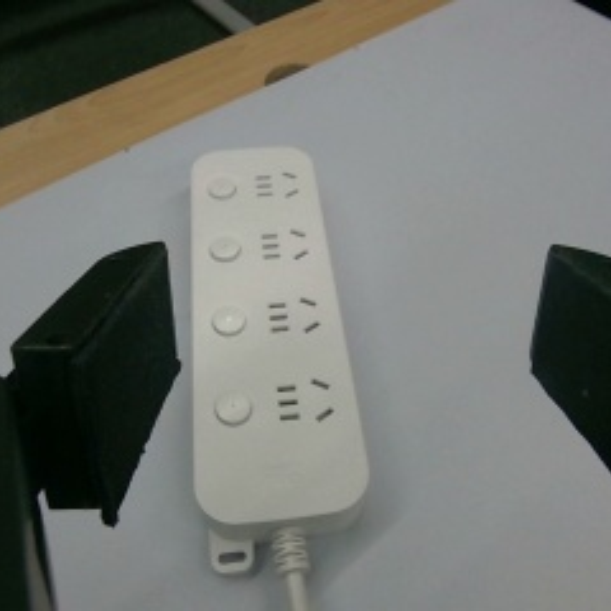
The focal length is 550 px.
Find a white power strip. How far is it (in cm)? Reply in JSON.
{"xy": [278, 339], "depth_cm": 24.5}
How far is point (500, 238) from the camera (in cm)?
32.4
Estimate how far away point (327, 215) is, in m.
0.331
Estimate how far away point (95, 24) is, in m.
1.783
